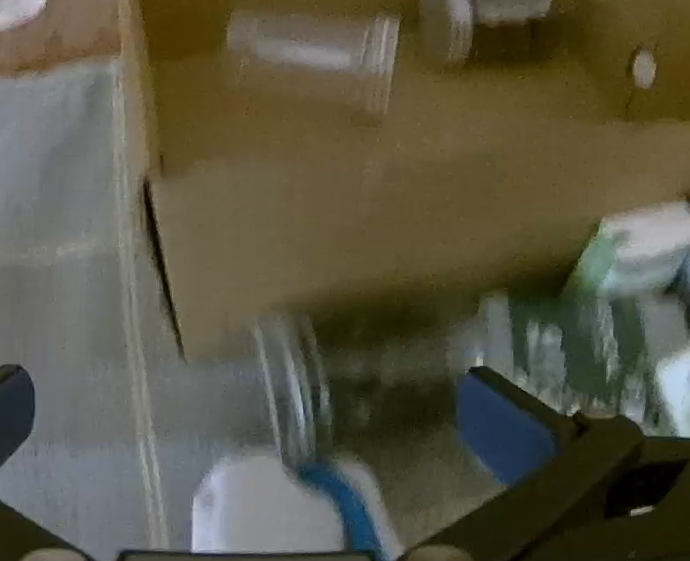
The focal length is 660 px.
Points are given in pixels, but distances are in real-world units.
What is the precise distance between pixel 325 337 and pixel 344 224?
0.045 m

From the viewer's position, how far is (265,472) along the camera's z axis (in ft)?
0.626

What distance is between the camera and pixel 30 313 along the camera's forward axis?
0.255 m

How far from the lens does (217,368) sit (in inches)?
9.95

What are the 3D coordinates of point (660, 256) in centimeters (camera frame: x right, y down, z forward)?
(12.1, -0.7, 23.0)

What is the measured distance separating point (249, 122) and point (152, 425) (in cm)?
17.2

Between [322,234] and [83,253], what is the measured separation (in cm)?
13.7

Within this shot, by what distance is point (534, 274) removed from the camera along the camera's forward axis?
250 millimetres

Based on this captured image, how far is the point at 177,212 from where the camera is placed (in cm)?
17.6

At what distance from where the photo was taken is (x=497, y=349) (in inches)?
8.81

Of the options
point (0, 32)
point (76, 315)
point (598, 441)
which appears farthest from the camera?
point (0, 32)

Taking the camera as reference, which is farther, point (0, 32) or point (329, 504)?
point (0, 32)

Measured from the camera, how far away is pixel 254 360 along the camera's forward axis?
256mm

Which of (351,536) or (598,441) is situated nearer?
(598,441)

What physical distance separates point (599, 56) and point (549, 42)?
0.035 meters

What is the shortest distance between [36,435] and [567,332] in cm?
19.9

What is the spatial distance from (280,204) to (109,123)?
19.4cm

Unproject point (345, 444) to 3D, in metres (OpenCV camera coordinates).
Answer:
(0.001, 0.056, 0.221)

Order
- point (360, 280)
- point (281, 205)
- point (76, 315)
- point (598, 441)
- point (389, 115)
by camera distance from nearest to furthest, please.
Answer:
1. point (598, 441)
2. point (281, 205)
3. point (360, 280)
4. point (76, 315)
5. point (389, 115)

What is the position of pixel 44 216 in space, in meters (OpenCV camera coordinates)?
(-0.142, -0.029, 0.288)

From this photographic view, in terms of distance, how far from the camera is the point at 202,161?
31.7 centimetres

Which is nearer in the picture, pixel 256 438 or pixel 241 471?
pixel 241 471

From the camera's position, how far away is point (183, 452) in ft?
0.758
